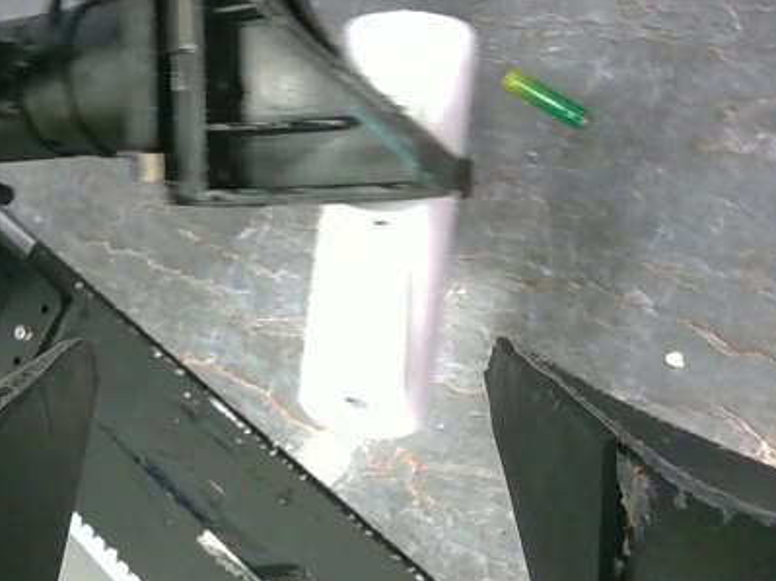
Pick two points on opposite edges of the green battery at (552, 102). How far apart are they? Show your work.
True span ~ 4.4 cm
Endpoints: (504, 75), (585, 121)
Apparent span = sqrt((585 - 504)**2 + (121 - 75)**2) = 93 px
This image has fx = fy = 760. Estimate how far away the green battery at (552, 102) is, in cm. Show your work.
Distance from the camera = focal length * true span / apparent span = 760 * 4.4 / 93 = 36.0 cm
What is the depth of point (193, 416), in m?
0.434
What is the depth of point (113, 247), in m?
0.472
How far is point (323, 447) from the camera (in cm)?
39.8
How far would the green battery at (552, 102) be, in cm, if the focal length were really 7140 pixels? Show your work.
Distance from the camera = focal length * true span / apparent span = 7140 * 4.4 / 93 = 337.8 cm
